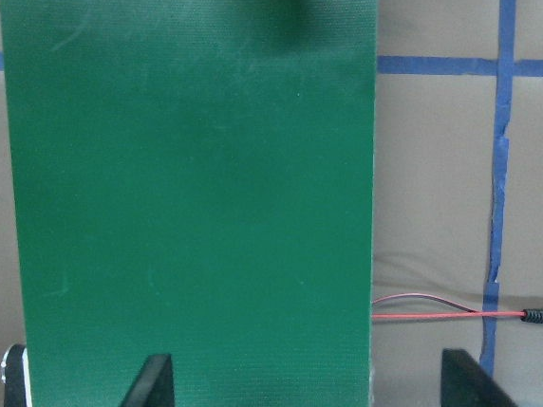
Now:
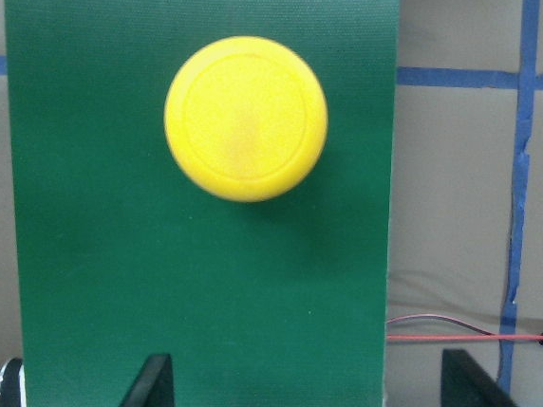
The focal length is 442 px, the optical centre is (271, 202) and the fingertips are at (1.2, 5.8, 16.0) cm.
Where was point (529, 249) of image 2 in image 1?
[509, 230]
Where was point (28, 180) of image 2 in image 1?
[26, 171]
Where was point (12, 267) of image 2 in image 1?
[12, 257]
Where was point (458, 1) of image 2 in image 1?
out of view
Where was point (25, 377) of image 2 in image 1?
[29, 367]
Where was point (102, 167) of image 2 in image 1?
[98, 157]
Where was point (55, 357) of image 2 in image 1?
[58, 349]
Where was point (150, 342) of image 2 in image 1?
[149, 333]
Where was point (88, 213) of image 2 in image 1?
[85, 203]
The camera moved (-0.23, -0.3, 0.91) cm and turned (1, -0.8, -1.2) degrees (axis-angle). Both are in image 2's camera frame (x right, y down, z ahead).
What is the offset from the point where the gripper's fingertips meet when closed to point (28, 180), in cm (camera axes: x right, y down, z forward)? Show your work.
In image 1: (26, 171)
Lens distortion: small
Corrected for the turn = (26, 171) rotated by (-1, 0.8, 1.2) degrees = (35, 174)
Shift in x = 35 - 28 = 7 px, too small to triangulate
Depth by eye ~ 16.9 cm
Right of the camera = (x - centre x) * depth / focal length = (28 - 271) * 16.9 / 442 = -9.3 cm
Down from the camera = (y - centre y) * depth / focal length = (180 - 202) * 16.9 / 442 = -0.8 cm
Offset = (right, down, depth) - fingertips = (-9.3, -0.8, 16.9) - (1.2, 5.8, 16.0) = (-10.5, -6.6, 0.9) cm
Is that point where the fingertips would close? no
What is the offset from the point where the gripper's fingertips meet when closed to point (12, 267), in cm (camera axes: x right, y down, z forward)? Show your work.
In image 1: (12, 257)
Lens distortion: small
Corrected for the turn = (12, 257) rotated by (-1, 0.8, 1.2) degrees = (18, 259)
Shift in y = 259 - 267 = -8 px, too small to triangulate
Depth by eye ~ 24.7 cm
Right of the camera = (x - centre x) * depth / focal length = (12 - 271) * 24.7 / 442 = -14.5 cm
Down from the camera = (y - centre y) * depth / focal length = (267 - 202) * 24.7 / 442 = 3.6 cm
Offset = (right, down, depth) - fingertips = (-14.5, 3.6, 24.7) - (1.2, 5.8, 16.0) = (-15.7, -2.2, 8.7) cm
Is that point where the fingertips would close? no
